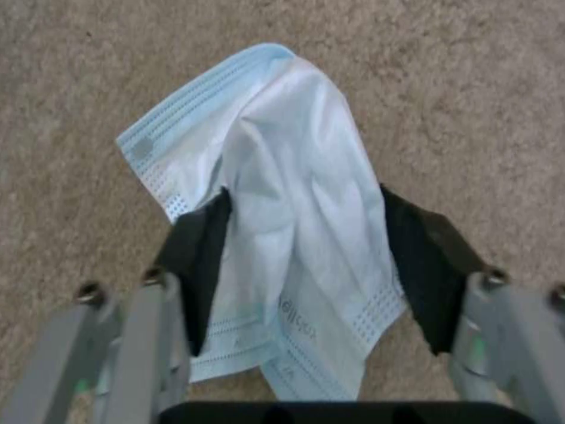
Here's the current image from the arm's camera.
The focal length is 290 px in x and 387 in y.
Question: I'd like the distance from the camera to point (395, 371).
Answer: 124 millimeters.

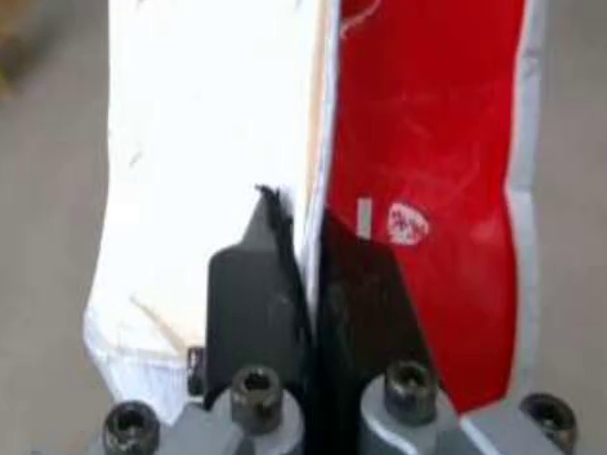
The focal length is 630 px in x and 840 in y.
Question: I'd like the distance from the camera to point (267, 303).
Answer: 103 millimeters.

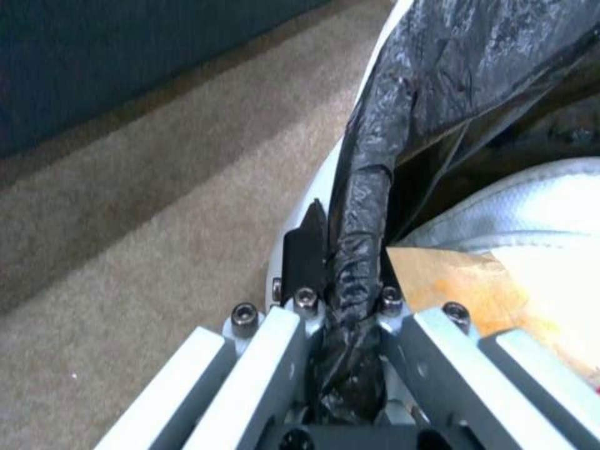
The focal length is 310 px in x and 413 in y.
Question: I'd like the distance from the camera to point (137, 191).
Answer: 417 millimeters.

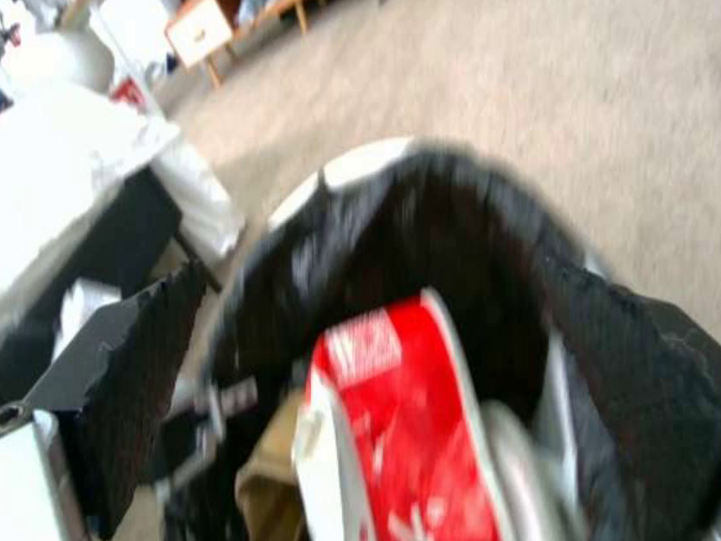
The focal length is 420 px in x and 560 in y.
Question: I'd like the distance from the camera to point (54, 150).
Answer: 811 millimeters.

